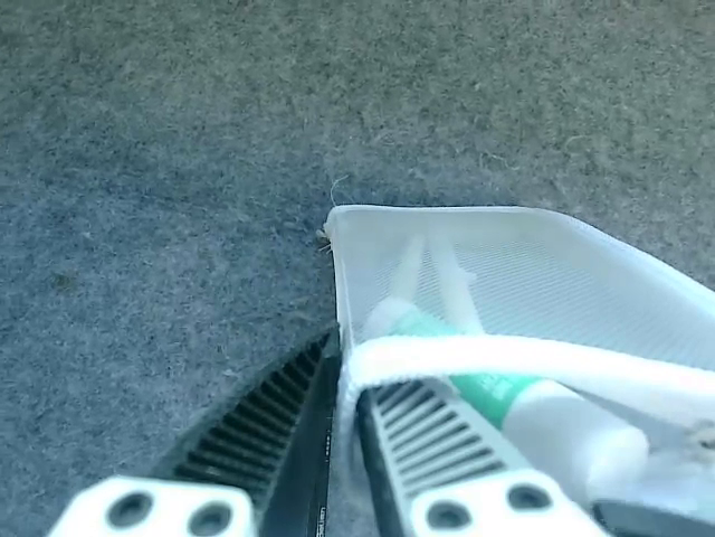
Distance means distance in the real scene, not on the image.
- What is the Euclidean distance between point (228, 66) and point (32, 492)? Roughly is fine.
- 0.26 m
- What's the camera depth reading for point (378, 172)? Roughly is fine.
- 0.30 m
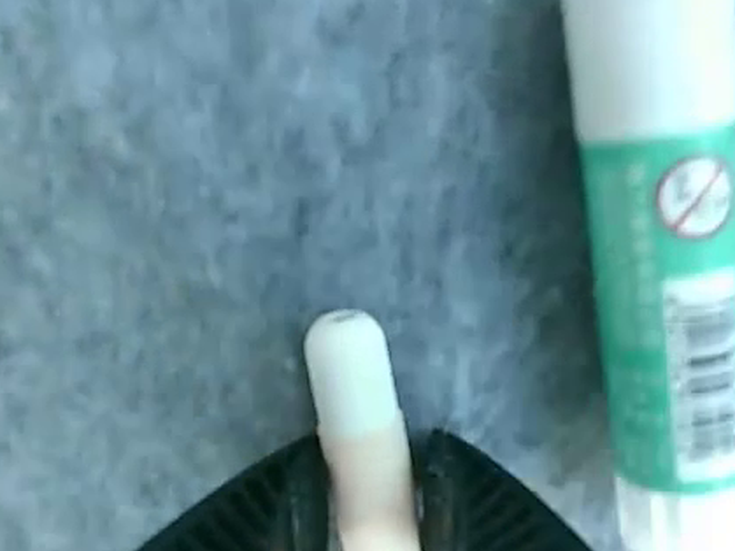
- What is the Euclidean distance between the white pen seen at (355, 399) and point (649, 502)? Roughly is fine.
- 0.04 m
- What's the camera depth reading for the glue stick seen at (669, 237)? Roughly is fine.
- 0.09 m
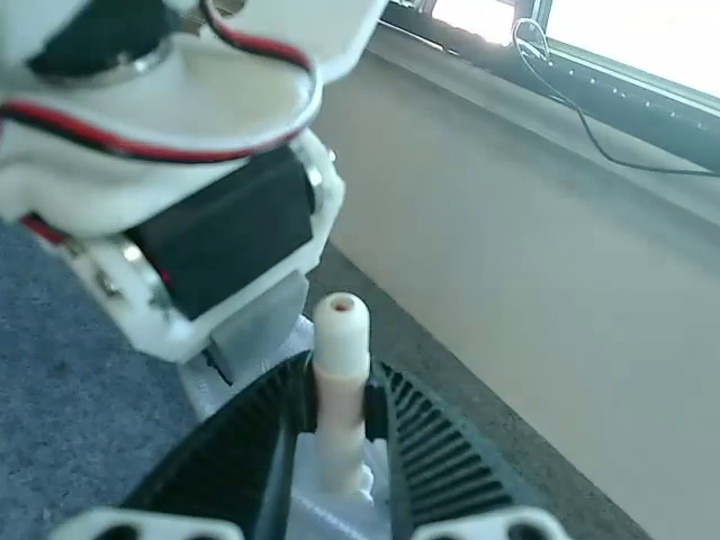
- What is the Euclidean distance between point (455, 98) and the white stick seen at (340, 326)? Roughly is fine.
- 0.44 m
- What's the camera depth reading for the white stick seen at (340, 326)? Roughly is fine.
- 0.11 m
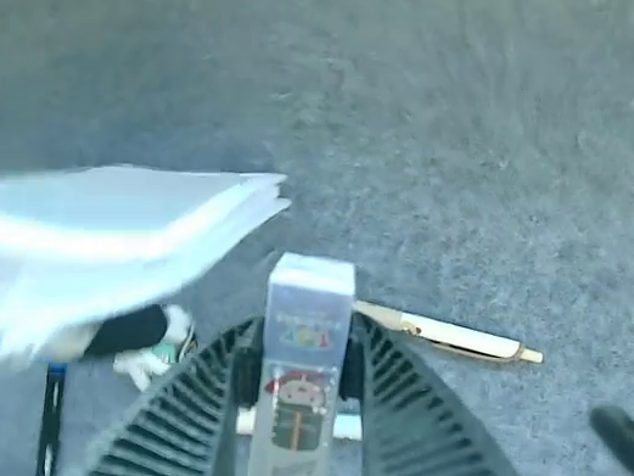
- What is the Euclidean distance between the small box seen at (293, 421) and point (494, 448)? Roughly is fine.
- 0.05 m
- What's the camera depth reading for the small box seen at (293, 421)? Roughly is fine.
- 0.12 m
